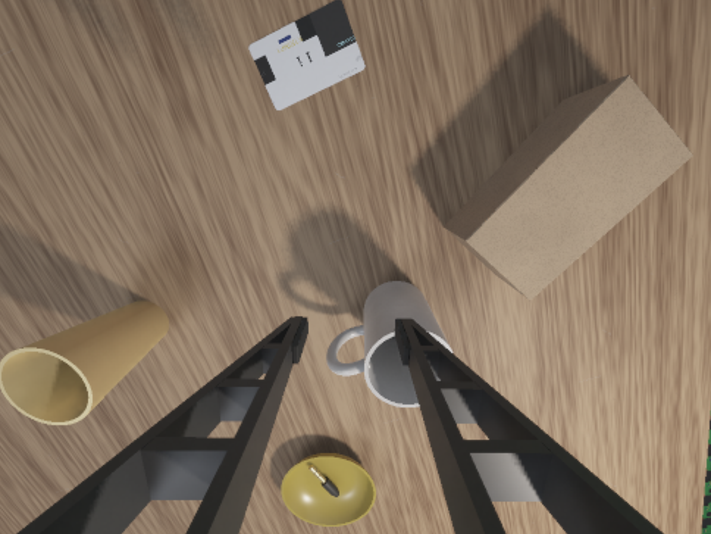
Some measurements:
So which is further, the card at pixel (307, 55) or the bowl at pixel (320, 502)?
bowl

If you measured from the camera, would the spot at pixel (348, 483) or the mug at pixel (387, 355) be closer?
mug at pixel (387, 355)

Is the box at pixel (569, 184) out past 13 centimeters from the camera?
Yes.

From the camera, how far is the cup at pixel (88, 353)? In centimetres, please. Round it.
23

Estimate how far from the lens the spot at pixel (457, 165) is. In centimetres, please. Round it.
28

